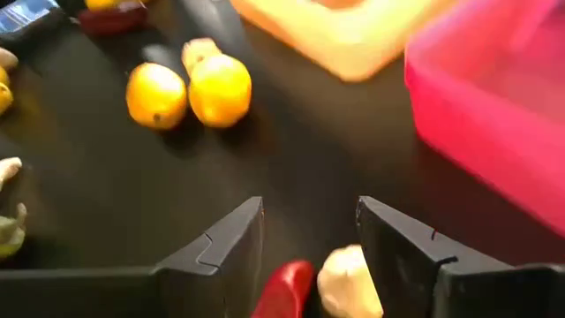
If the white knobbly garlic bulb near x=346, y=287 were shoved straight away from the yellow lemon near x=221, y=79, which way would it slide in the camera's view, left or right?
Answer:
right
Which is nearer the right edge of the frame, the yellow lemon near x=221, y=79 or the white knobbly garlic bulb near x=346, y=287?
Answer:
the white knobbly garlic bulb
